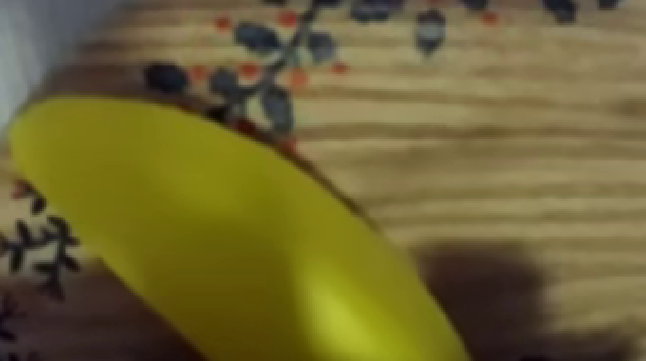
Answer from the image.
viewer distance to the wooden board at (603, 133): 135 mm
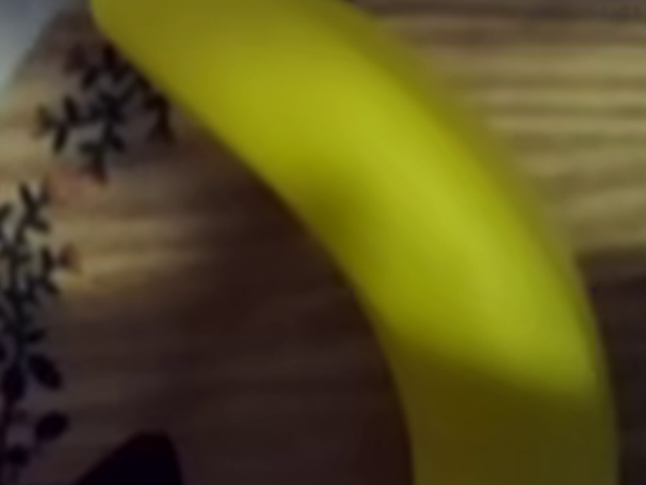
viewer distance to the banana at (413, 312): 140 mm
